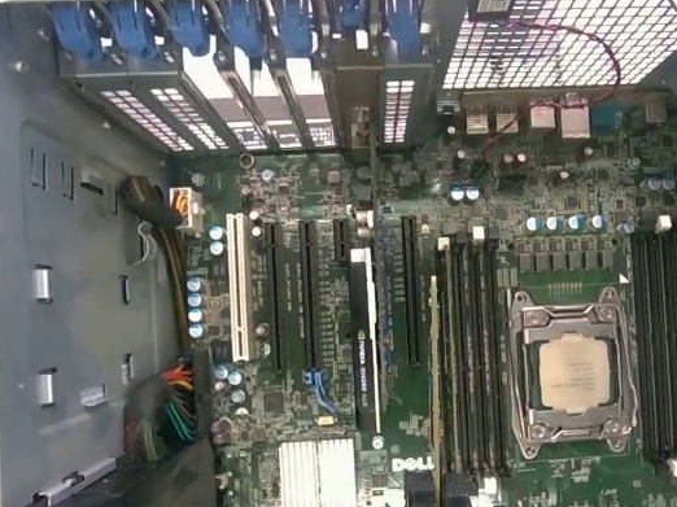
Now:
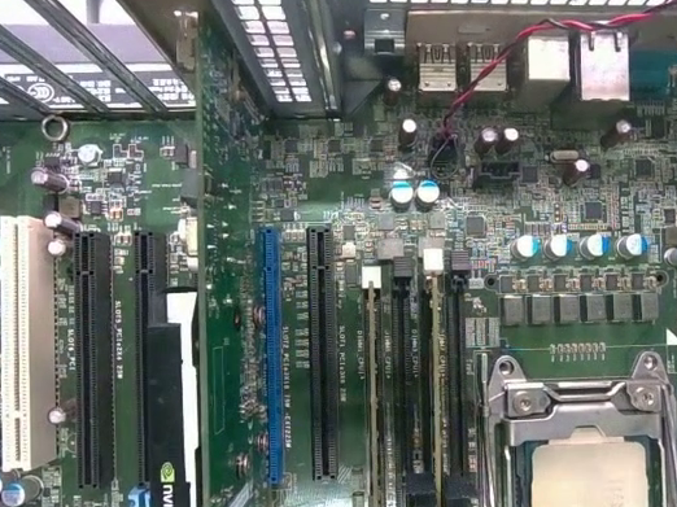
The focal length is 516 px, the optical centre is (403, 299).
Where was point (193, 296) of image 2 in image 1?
[368, 250]
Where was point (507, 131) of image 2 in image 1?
[519, 156]
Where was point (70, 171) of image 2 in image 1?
[256, 186]
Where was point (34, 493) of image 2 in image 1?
[242, 379]
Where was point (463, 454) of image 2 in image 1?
[497, 351]
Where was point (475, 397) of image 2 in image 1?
[503, 317]
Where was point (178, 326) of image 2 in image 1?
[364, 263]
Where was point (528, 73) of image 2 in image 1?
[531, 123]
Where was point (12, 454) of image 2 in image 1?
[238, 352]
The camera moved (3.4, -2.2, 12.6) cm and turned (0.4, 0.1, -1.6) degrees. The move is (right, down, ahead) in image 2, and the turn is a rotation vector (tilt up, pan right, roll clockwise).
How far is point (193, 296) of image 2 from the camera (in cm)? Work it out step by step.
Same point in image 1: (368, 250)
Lens distortion: small
Corrected for the turn = (368, 250) rotated by (-0.4, -0.1, 1.6) degrees = (368, 253)
Parallax in x = 368 - 193 = 175 px
Pixels from centre = 368 - 403 = -35 px
Depth = (focal length * move right - pixels from centre * move ahead) / parallax = (516 * 3.4 - (-35) * 12.6) / 175 = (1754.4 - (-441)) / 175 = 2195.4 / 175 = 12.5 cm
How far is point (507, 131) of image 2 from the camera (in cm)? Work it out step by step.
Same point in image 1: (519, 156)
Lens distortion: small
Corrected for the turn = (519, 156) rotated by (-0.4, -0.1, 1.6) degrees = (522, 163)
Parallax in y = 163 - 131 = 32 px
Pixels from centre = 163 - 299 = -136 px
Depth = (focal length * move down - pixels from centre * move ahead) / parallax = (516 * (-2.2) - (-136) * 12.6) / 32 = (-1135.2 - (-1713.6)) / 32 = 578.4 / 32 = 18.1 cm
